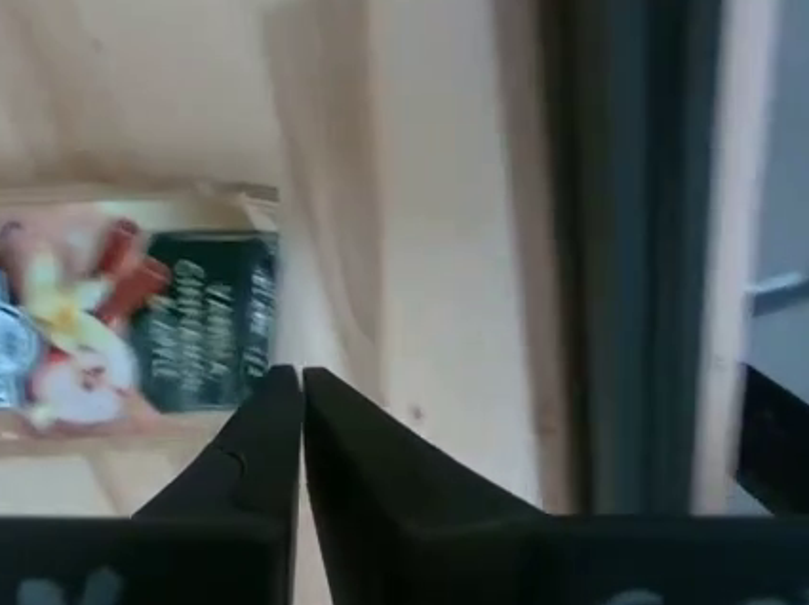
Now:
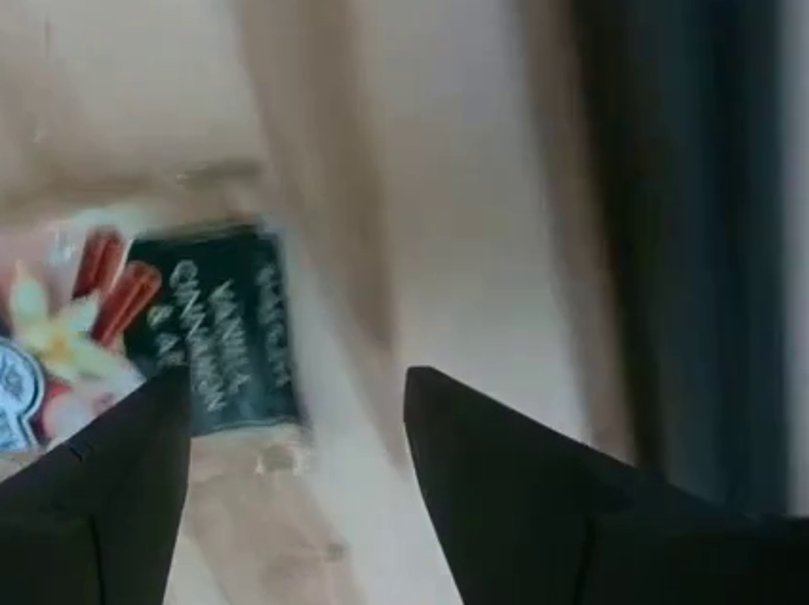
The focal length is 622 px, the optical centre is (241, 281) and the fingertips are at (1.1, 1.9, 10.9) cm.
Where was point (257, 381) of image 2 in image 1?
[231, 371]
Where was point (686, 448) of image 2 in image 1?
[614, 439]
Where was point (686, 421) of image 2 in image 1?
[614, 417]
